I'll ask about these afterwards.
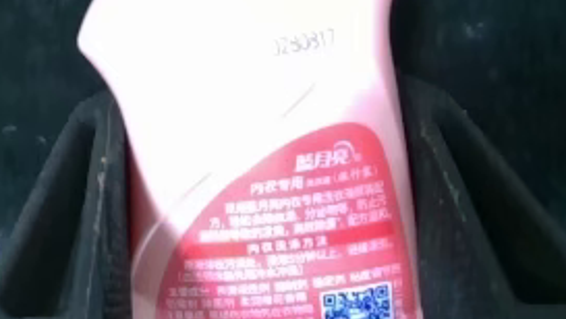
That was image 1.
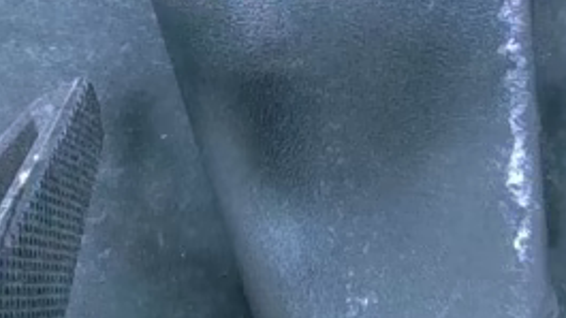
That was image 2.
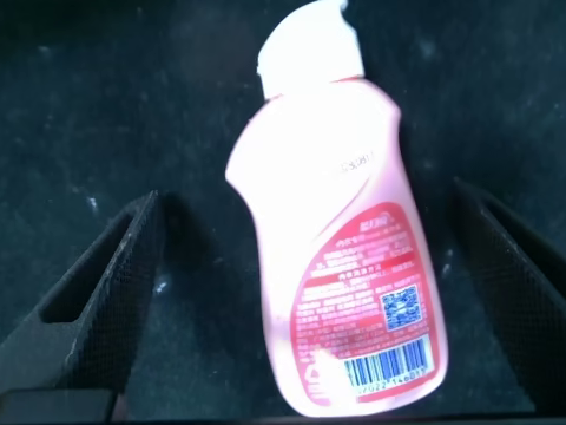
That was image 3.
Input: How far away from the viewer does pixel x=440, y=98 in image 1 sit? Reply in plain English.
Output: Looking through the camera, pixel x=440, y=98 in image 1 is about 113 mm away.
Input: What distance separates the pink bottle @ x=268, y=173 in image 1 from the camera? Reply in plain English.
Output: The pink bottle @ x=268, y=173 in image 1 is at a depth of 95 mm.
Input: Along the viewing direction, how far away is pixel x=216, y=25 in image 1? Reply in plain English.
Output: Pixel x=216, y=25 in image 1 lies at roughly 93 mm from the camera.
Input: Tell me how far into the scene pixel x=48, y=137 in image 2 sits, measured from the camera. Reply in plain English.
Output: The range from the camera to pixel x=48, y=137 in image 2 is 107 mm.
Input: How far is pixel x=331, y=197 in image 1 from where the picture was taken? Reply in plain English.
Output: The camera sees pixel x=331, y=197 in image 1 at a depth of 97 mm.
